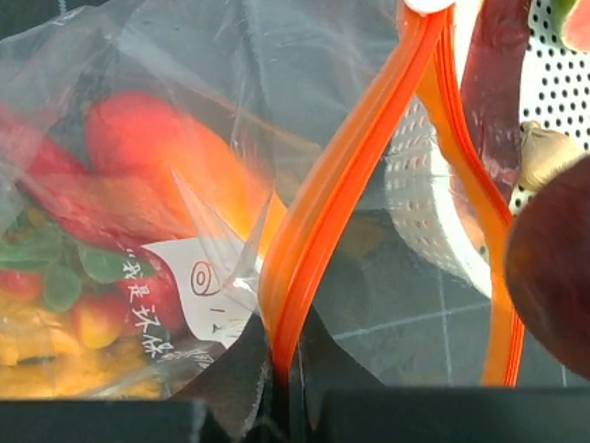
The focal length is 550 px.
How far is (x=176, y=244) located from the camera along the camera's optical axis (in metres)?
0.271

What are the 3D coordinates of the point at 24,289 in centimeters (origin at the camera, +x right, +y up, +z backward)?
(-12.7, -3.2, -25.8)

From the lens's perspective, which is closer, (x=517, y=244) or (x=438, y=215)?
(x=517, y=244)

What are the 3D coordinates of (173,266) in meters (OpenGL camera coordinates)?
(-0.059, -0.022, -0.270)

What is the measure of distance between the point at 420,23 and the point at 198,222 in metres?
0.181

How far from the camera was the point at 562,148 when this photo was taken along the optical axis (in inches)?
14.00

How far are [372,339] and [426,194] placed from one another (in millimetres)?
110

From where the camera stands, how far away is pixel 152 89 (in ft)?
0.957

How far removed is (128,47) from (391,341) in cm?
22.9

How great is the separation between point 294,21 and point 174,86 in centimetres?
8.7

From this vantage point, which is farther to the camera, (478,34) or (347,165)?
(478,34)

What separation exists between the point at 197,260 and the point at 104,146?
0.234ft

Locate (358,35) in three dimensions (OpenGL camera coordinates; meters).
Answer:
(0.039, 0.113, -0.341)

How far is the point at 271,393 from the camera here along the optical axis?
86 millimetres

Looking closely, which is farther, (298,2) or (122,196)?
(298,2)

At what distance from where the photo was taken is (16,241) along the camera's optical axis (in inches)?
10.21

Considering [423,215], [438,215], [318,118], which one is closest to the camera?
[438,215]

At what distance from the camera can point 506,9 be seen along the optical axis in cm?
36.2

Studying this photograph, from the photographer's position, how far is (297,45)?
0.332 m

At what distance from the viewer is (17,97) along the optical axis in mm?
272

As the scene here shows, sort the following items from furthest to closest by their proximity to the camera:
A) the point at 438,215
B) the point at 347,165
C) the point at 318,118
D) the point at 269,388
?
the point at 318,118 → the point at 438,215 → the point at 347,165 → the point at 269,388

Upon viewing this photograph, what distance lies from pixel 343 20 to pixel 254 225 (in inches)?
5.90

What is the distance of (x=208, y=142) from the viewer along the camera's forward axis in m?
0.292
